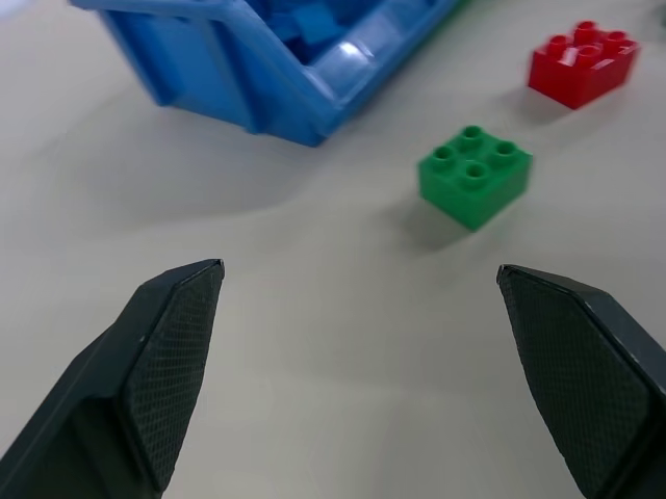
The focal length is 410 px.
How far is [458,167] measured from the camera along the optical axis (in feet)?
0.53

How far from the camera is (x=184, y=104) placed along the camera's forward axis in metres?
0.27

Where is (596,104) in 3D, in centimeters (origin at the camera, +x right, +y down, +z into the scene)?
(12.3, -6.8, 18.8)

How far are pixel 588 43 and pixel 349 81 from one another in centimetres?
11.6

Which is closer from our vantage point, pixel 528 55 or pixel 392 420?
pixel 392 420

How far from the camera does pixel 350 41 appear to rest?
19.8 centimetres

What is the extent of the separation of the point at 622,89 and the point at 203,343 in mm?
216

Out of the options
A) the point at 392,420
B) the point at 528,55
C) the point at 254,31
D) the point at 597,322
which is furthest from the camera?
the point at 528,55

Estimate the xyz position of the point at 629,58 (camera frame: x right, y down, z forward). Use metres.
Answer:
(0.135, -0.088, 0.184)

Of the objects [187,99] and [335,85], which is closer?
[335,85]

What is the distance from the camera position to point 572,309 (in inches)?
2.86

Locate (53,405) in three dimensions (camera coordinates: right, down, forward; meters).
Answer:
(-0.039, 0.022, 0.056)

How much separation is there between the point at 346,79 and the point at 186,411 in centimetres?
16.3

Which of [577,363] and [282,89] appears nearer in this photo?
[577,363]

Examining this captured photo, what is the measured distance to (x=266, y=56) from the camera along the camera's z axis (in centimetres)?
17.4

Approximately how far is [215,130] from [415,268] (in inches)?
6.36

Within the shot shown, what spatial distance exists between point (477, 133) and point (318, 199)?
0.07 m

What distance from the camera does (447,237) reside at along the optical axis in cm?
16.1

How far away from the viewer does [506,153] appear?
0.16 m

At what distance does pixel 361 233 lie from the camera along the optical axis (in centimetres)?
17.2

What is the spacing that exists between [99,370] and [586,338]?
0.255ft

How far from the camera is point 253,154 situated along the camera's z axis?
0.23 meters

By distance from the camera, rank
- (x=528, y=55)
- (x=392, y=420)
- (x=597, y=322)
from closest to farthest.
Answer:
(x=597, y=322)
(x=392, y=420)
(x=528, y=55)
